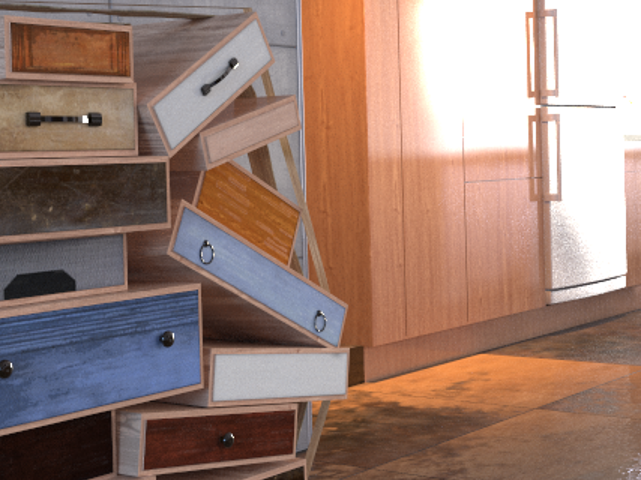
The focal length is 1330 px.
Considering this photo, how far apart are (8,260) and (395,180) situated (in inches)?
133

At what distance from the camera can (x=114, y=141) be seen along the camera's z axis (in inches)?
104

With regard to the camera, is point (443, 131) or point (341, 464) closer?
point (341, 464)

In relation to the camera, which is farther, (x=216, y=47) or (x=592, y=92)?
(x=592, y=92)

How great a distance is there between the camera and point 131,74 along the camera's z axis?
2.65 metres

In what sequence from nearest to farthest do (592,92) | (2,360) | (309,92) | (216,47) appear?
1. (2,360)
2. (216,47)
3. (309,92)
4. (592,92)

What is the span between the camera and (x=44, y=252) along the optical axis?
2.58 meters

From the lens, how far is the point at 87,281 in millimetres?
2677

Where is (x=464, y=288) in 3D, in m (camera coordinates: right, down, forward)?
(0.67, 0.23, 6.24)

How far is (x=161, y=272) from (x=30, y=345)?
50 cm

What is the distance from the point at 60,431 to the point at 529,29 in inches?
183

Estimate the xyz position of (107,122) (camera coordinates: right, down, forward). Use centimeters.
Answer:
(-42, -23, 263)

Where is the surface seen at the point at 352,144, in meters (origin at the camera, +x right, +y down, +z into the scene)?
(0.13, -0.41, 5.62)

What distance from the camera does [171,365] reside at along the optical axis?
9.24 ft

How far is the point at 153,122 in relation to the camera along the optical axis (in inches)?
106

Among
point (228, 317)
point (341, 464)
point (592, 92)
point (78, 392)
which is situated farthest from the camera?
point (592, 92)

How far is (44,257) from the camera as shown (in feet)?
8.47

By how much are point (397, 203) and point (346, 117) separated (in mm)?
444

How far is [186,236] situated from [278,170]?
1470mm

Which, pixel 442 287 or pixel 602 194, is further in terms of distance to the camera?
pixel 602 194

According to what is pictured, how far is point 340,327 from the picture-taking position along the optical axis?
3325 mm

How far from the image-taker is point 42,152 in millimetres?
2495

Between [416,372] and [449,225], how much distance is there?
70 centimetres
